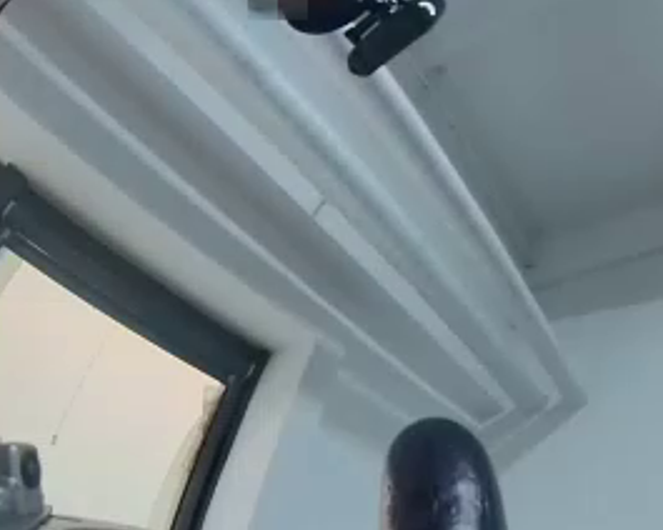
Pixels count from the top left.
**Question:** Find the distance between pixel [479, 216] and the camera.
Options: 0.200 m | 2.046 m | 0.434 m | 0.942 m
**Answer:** 0.942 m

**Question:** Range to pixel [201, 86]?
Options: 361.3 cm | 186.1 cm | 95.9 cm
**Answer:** 95.9 cm

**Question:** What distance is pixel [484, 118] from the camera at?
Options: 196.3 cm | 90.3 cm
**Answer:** 196.3 cm

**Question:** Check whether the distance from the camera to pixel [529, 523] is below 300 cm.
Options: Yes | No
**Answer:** Yes

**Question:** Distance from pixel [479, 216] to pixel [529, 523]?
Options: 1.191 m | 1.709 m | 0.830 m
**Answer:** 1.191 m

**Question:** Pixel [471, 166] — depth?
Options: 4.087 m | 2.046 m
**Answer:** 2.046 m

